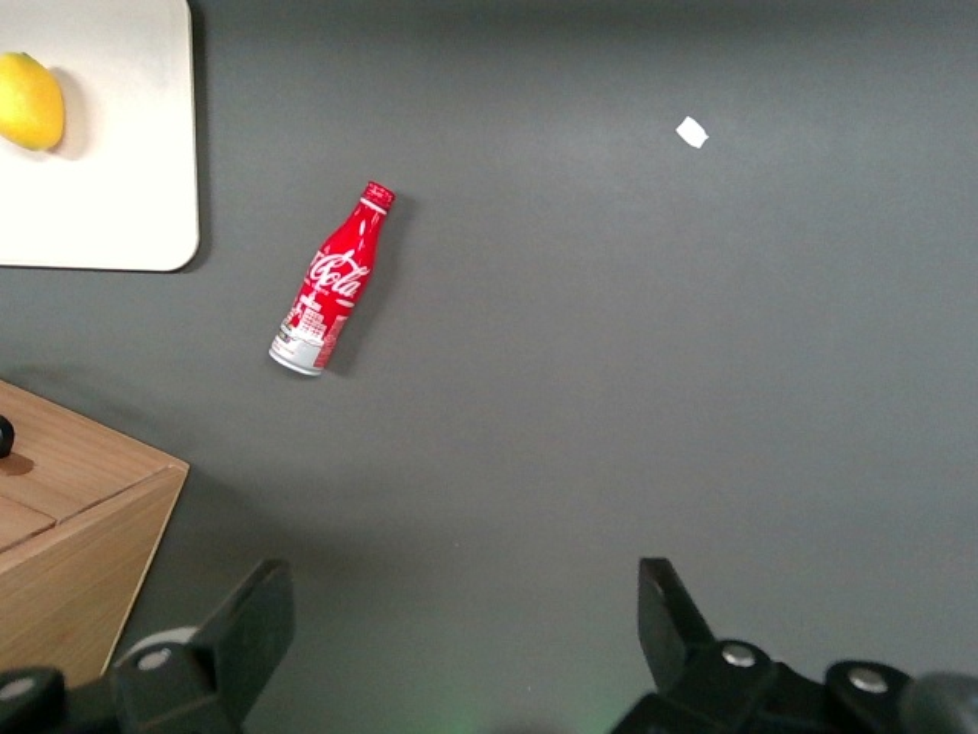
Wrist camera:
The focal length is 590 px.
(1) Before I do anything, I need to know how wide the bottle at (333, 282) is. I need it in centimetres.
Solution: About 5.2 centimetres.
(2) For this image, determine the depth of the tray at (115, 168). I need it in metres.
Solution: About 0.562 metres.
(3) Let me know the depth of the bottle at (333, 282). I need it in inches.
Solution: About 21.0 inches.
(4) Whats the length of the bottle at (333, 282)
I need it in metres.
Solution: About 0.189 metres.
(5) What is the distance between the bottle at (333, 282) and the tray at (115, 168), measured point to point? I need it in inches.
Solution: About 9.8 inches.
